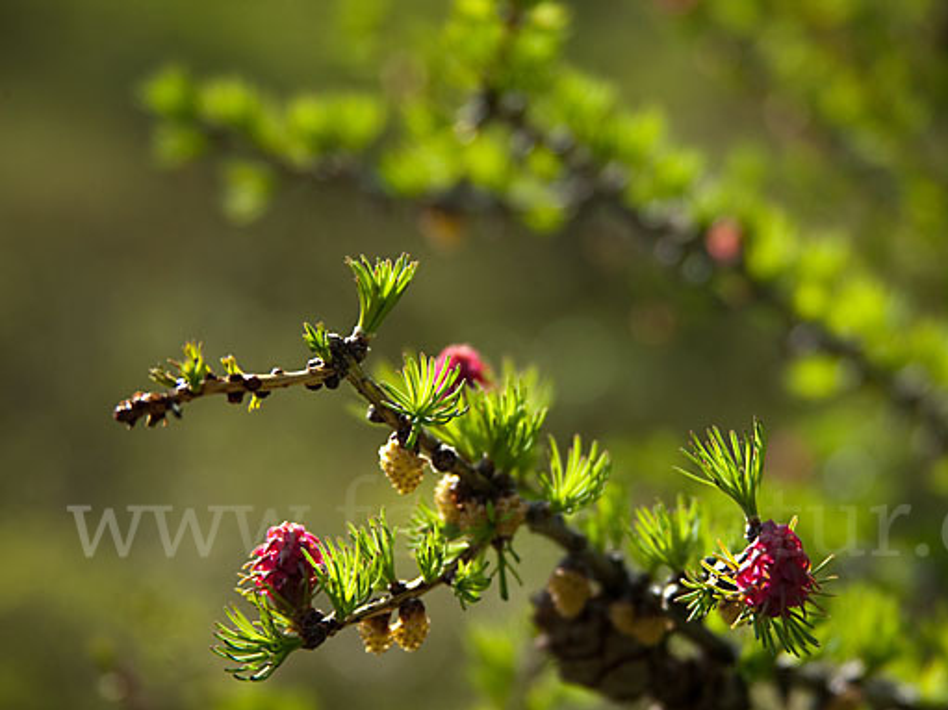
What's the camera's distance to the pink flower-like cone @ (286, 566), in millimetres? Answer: 170 millimetres
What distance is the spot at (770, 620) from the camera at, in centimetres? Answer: 16.5 centimetres
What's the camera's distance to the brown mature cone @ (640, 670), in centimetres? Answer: 19.9 centimetres
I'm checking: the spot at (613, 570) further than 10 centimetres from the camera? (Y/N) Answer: Y
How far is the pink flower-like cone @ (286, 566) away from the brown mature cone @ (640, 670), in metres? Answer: 0.060 metres
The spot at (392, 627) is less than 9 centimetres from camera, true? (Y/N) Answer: N
